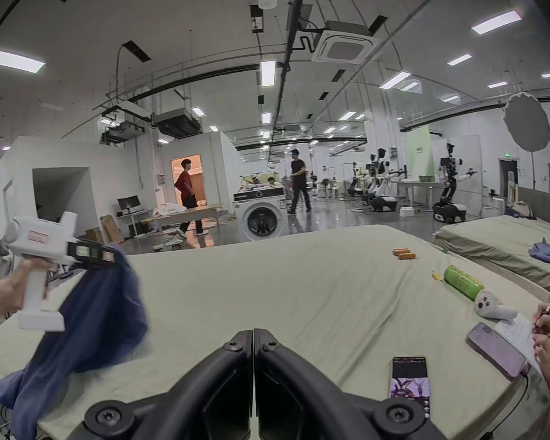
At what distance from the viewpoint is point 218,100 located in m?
7.538

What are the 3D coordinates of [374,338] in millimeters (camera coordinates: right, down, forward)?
(213, 239, 351)

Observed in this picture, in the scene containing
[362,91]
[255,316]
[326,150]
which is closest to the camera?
[255,316]

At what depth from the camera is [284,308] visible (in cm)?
51.0

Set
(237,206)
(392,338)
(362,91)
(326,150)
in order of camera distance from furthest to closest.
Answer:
(326,150) → (362,91) → (237,206) → (392,338)

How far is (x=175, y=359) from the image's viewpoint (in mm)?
336

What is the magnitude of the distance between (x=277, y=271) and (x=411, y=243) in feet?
2.178

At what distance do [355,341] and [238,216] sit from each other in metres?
2.116

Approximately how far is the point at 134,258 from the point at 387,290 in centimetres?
138.0

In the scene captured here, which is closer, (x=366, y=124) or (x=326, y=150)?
(x=366, y=124)

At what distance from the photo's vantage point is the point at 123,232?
17.185ft

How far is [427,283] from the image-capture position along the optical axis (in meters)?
0.504

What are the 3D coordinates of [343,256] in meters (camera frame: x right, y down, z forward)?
(0.282, 0.146, 0.808)

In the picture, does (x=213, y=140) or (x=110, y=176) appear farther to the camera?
(x=213, y=140)

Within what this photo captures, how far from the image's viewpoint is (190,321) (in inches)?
18.69

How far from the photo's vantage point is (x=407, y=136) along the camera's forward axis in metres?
4.952

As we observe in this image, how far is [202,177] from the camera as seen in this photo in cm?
705.0

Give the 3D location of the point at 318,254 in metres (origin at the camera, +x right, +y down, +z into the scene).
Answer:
(0.191, 0.146, 0.873)

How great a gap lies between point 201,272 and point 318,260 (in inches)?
19.06

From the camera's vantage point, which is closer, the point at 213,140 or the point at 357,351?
the point at 357,351

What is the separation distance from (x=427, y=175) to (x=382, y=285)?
17.465 ft

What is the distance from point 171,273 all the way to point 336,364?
0.779 m

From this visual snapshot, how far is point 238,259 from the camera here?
36.17 inches
